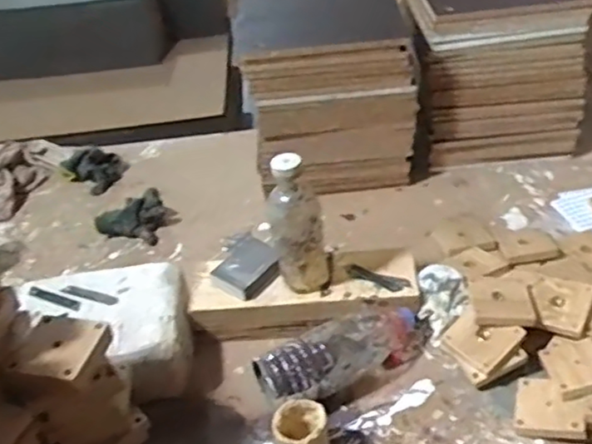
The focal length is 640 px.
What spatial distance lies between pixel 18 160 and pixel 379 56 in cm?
77.3

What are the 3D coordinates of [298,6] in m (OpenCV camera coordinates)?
(0.007, -0.487, 1.452)

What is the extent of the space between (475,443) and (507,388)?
0.306ft

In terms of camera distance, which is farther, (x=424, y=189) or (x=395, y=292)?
(x=424, y=189)

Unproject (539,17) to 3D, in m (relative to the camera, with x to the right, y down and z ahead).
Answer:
(0.425, -0.356, 1.114)

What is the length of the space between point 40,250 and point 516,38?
0.952 meters

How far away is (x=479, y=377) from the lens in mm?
845

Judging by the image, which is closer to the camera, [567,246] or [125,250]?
[567,246]

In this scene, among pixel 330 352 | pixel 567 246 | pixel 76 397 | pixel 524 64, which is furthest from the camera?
pixel 524 64

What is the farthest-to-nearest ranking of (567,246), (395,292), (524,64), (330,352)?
(524,64) → (567,246) → (395,292) → (330,352)

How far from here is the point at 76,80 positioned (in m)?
2.702

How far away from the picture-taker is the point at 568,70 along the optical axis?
3.742ft

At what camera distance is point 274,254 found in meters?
0.962

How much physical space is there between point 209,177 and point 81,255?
0.334 metres

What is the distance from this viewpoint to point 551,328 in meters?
0.866

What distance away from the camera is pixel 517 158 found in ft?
4.006

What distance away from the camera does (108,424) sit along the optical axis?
0.761 m

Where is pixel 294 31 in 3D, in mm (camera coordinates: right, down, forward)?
(-3, -438, 1477)

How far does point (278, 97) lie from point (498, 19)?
41.3 centimetres

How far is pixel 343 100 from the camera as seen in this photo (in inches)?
42.50

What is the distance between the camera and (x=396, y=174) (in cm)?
118.4

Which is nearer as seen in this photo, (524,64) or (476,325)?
(476,325)

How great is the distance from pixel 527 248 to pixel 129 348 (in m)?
0.630
